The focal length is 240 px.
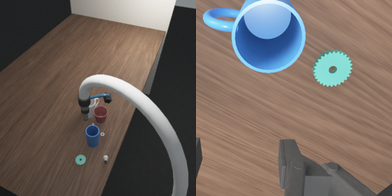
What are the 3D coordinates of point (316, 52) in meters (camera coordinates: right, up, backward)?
(0.032, 0.065, -0.351)

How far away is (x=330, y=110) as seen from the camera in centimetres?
40.3

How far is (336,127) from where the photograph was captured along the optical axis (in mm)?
423

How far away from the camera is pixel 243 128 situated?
405mm

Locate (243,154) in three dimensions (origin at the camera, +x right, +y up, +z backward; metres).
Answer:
(-0.093, -0.105, -0.434)

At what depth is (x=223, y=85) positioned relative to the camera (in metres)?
0.360

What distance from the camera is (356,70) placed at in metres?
0.372

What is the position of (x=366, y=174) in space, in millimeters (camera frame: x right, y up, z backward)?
(138, -147, -486)

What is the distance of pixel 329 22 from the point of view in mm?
331

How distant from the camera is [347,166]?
1.548 ft

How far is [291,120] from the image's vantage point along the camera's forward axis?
406 millimetres

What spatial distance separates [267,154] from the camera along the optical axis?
439 millimetres
